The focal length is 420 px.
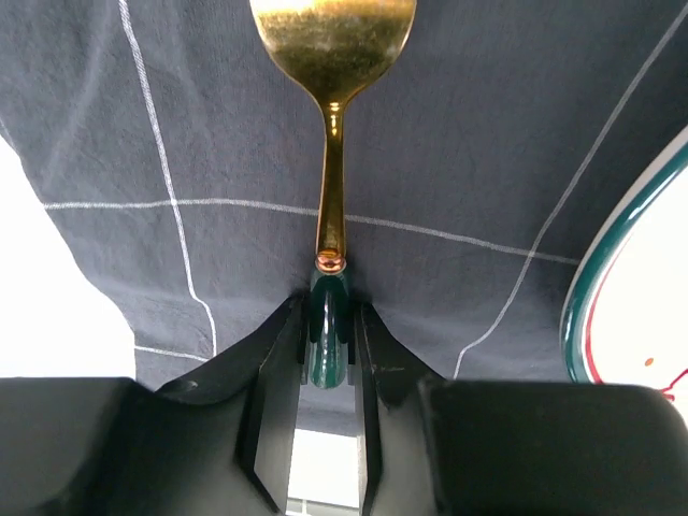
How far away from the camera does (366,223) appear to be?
0.379ft

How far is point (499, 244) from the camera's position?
115 millimetres

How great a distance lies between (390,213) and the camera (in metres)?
0.11

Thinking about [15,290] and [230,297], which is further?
[15,290]

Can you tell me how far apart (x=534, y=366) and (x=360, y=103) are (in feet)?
0.39

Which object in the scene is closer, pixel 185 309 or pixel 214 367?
pixel 214 367

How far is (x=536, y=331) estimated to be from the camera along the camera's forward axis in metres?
0.14

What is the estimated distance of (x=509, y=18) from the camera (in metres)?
0.07

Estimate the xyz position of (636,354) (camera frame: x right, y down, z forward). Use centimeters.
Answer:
(8.9, 2.8, 12.8)

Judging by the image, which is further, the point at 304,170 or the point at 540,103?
the point at 304,170

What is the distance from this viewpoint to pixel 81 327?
182 mm

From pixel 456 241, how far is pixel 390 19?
61 millimetres

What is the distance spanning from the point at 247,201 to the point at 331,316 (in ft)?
0.15

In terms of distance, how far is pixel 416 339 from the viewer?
0.502ft

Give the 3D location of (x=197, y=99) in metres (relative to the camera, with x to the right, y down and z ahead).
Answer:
(-0.032, -0.036, 0.093)

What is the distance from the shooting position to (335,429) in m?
0.21

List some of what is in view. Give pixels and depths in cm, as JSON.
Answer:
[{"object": "gold spoon", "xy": [331, 183], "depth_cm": 10.1}]

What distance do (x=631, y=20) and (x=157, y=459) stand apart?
0.10 meters
